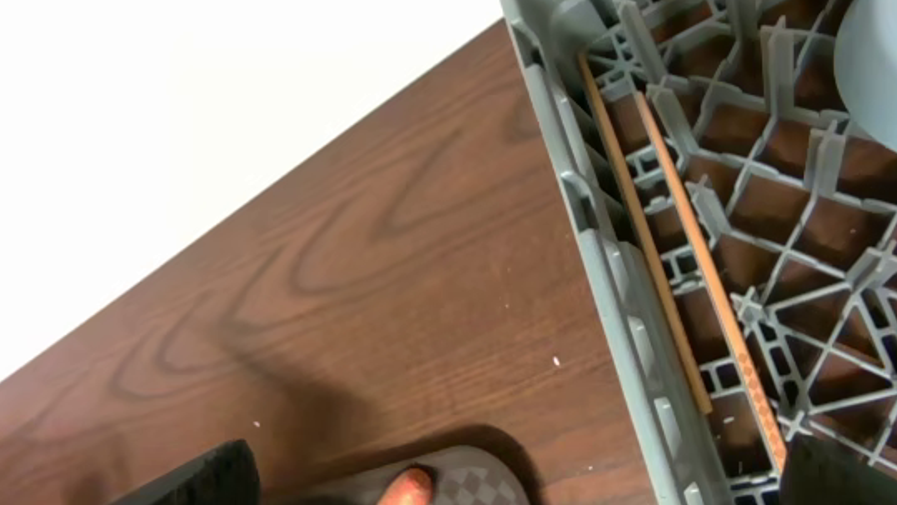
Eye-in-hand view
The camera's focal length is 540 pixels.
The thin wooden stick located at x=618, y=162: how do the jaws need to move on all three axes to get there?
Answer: Right 6.6 cm, then up 0.2 cm, then forward 26.4 cm
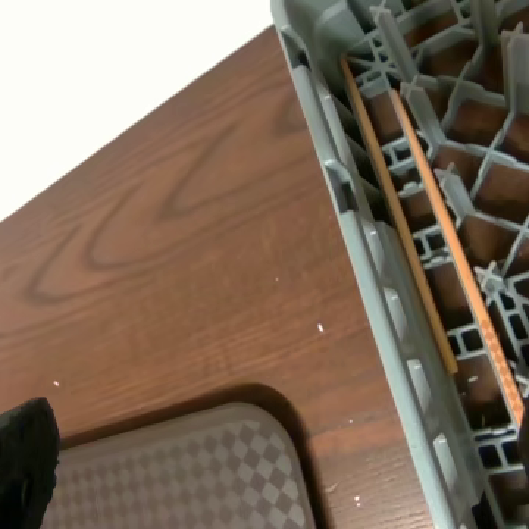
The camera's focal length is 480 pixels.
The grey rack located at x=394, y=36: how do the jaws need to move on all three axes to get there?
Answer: Right 6.8 cm, then up 7.6 cm, then forward 24.4 cm
